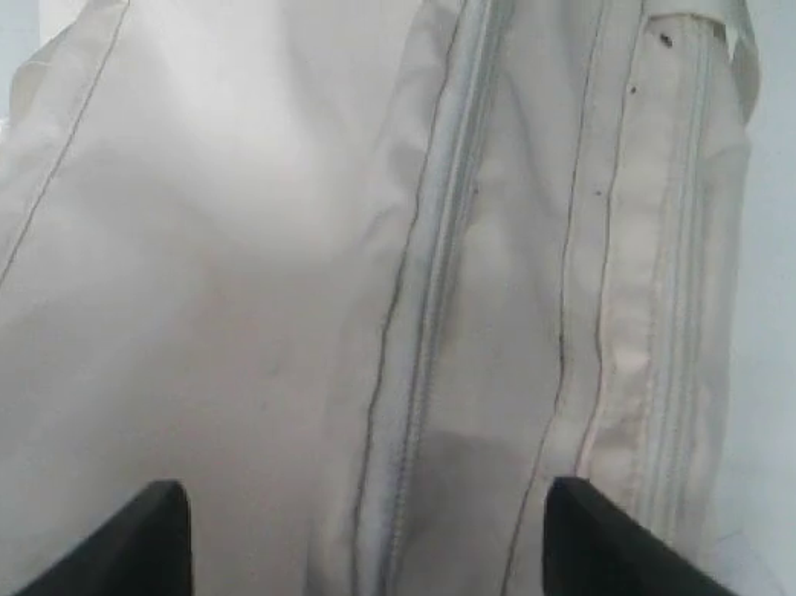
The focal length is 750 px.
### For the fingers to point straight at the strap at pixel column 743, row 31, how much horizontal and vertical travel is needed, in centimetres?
Correction is 11.2 centimeters right and 7.6 centimeters up.

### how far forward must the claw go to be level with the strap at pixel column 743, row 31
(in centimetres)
13.8 centimeters ahead.

